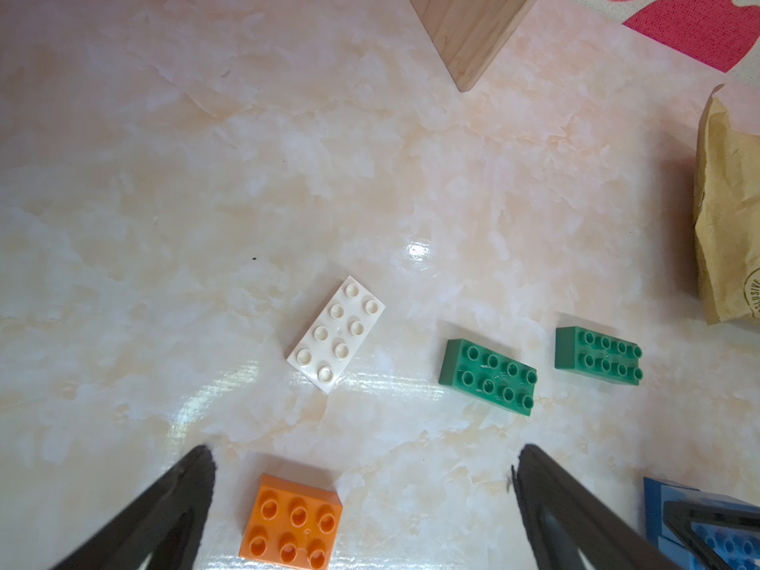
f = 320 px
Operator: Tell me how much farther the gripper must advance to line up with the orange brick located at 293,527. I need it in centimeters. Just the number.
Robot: 3.6
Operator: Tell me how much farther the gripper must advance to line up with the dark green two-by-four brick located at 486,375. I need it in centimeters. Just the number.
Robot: 10.8
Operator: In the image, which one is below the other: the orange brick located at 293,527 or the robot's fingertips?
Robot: the orange brick located at 293,527
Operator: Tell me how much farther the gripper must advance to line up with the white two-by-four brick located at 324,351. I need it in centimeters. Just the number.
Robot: 9.3
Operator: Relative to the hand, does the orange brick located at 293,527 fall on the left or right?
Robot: left
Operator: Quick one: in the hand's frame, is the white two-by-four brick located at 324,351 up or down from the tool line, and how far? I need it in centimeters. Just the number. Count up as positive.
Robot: -3.7
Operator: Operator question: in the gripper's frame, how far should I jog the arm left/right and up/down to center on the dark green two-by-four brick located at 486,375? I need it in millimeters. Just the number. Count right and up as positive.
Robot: [82, -68]
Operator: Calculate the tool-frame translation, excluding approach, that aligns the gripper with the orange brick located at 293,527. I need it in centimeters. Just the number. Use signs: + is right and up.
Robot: [-4.1, -10.3]
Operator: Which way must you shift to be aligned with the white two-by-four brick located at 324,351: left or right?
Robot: left
